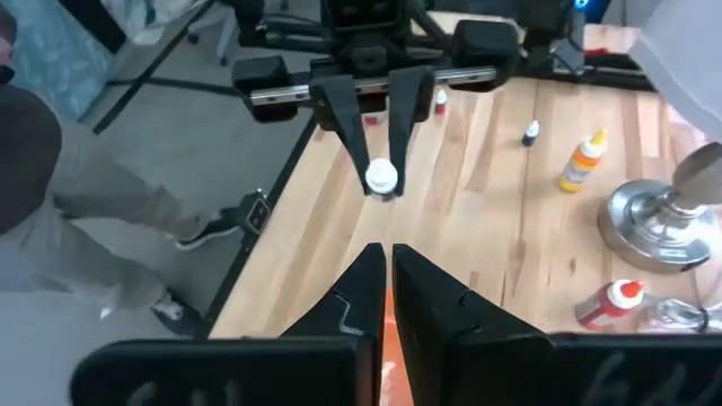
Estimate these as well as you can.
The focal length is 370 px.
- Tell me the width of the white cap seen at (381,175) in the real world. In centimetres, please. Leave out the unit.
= 1.8
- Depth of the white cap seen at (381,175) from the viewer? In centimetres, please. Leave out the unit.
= 21.2
